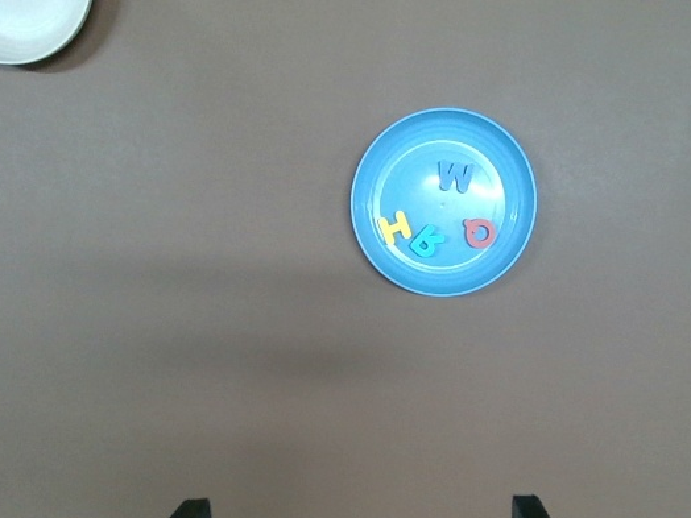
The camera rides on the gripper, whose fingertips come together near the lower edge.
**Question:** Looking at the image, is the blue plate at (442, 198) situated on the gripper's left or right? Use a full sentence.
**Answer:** To reach the blue plate at (442, 198), the hand has to go right.

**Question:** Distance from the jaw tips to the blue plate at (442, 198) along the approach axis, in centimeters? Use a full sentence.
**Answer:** Measured along the approach axis, the fingertips are short of the blue plate at (442, 198) by 41.7 centimeters.

